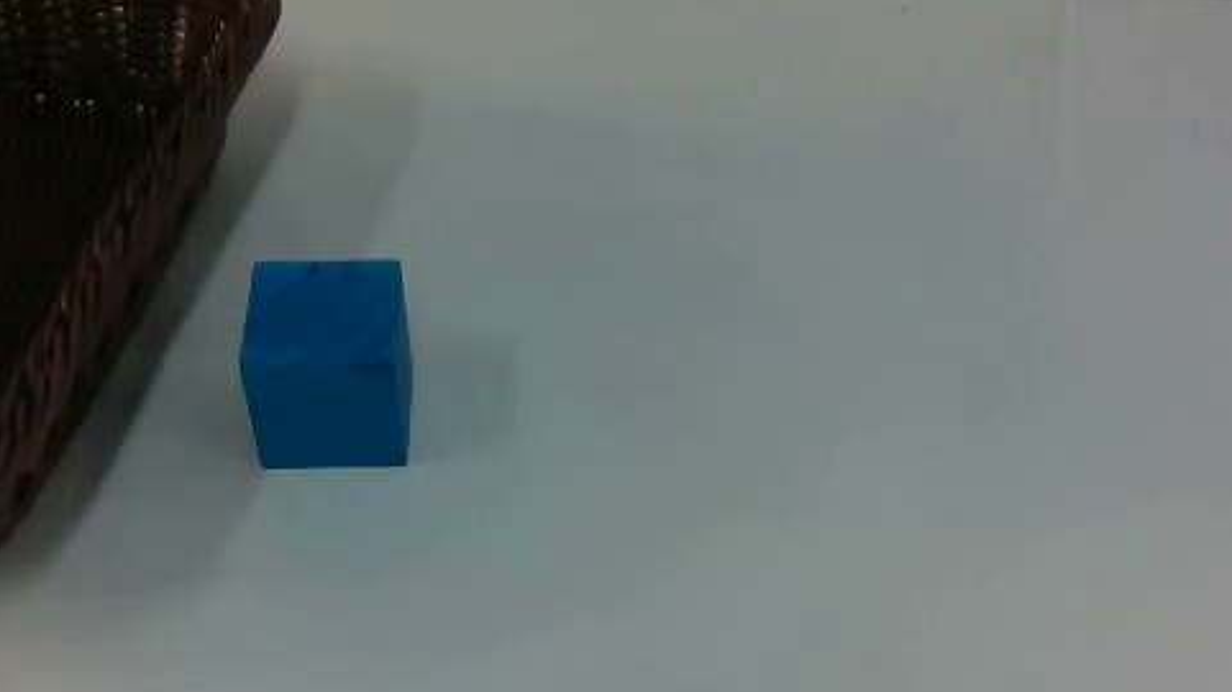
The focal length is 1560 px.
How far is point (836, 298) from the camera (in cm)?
55.5
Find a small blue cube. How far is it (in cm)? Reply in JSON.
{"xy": [329, 339], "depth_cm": 47.2}
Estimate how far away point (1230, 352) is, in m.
0.540
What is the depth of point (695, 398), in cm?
52.2
